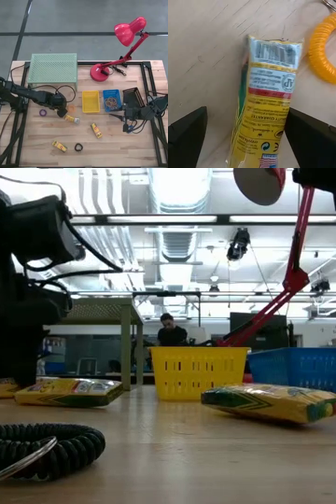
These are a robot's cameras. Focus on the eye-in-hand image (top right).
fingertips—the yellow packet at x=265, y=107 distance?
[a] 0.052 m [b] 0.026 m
[b] 0.026 m

